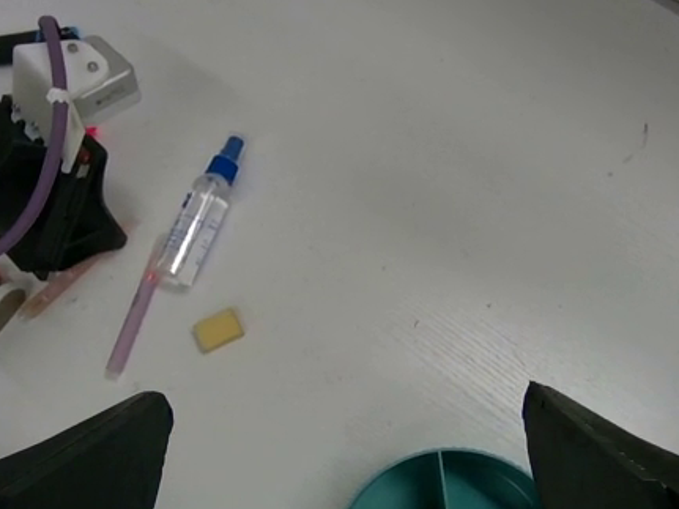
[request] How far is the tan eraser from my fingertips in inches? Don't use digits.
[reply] Thirteen inches
